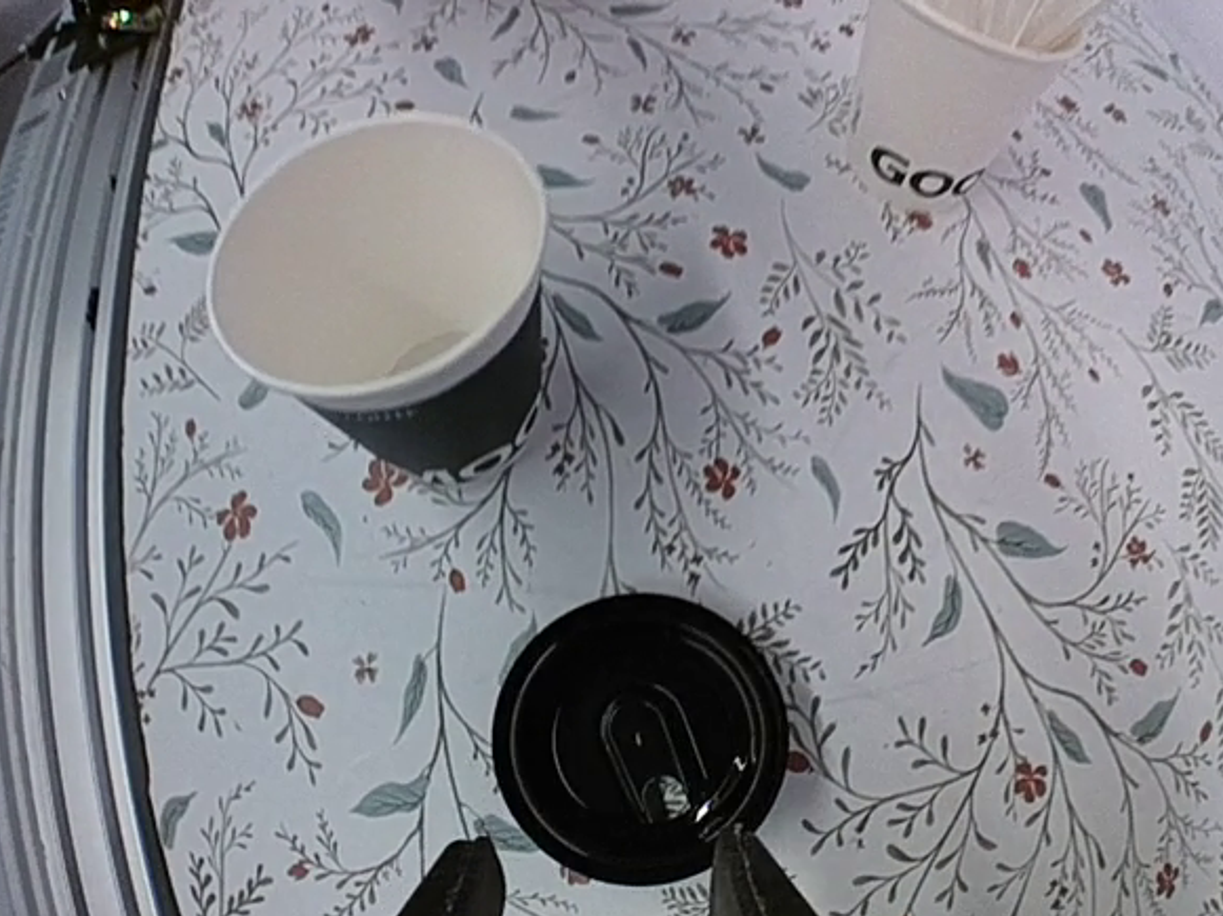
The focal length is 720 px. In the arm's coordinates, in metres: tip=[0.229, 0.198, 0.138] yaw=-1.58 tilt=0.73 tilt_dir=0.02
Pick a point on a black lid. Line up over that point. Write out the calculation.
Black lid: at (640, 721)
Spot straight below the gripper: (610, 779)
Error right in the image ≈ 0.010 m
Error up in the image ≈ 0.019 m
Image right, in the arm's axes = (cos(yaw), sin(yaw)) = (cos(-1.58), sin(-1.58)) = (-0.009, -1.000)
Image up, in the arm's axes = (-sin(yaw), cos(yaw)) = (1.000, -0.009)
Move = error right · image right + error up · image up = 0.010 · (-0.009, -1.000) + 0.019 · (1.000, -0.009) = (0.019, -0.010) m
Goal = tip + move = (0.229, 0.198) + (0.019, -0.010) = (0.248, 0.188) m
Length of the move = √(0.019² + (-0.010)²) = 0.021 m
Lined up before the move (within 0.02 m)? 0.021 ≥ 0.02, so no
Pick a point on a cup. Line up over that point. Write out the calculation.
Cup: at (373, 279)
Spot straight below the gripper: (610, 779)
Error right in the image ≈ -0.071 m
Error up in the image ≈ 0.155 m
Image right, in the arm's axes = (cos(yaw), sin(yaw)) = (cos(-1.58), sin(-1.58)) = (-0.009, -1.000)
Image up, in the arm's axes = (-sin(yaw), cos(yaw)) = (1.000, -0.009)
Move = error right · image right + error up · image up = -0.071 · (-0.009, -1.000) + 0.155 · (1.000, -0.009) = (0.156, 0.070) m
Goal = tip + move = (0.229, 0.198) + (0.156, 0.070) = (0.385, 0.268) m
Length of the move = √(0.156² + 0.070²) = 0.171 m
Lined up before the move (within 0.02 m)? 0.171 ≥ 0.02, so no
